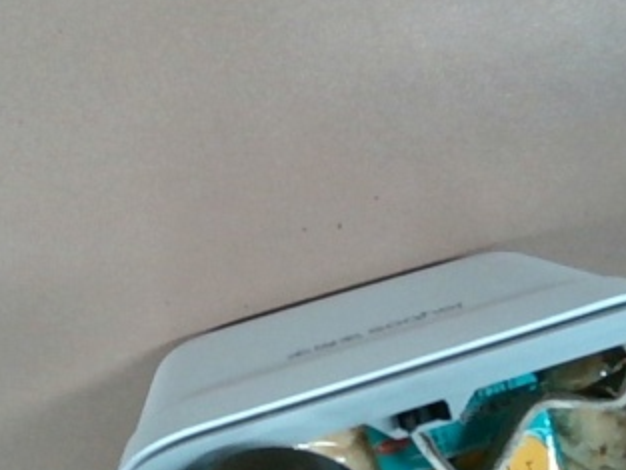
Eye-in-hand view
- the surface at 287,171–the surface at 527,299 distance: 11 centimeters
- closer: the surface at 527,299 or the surface at 199,91: the surface at 527,299
- depth margin the surface at 489,213 over the surface at 453,469: 10 centimeters
- farther from viewpoint the surface at 591,361 vs the surface at 375,61: the surface at 375,61
- 3D distance between the surface at 375,61 and the surface at 453,469: 15 centimeters
- the surface at 287,171 distance from viewpoint: 28 centimeters
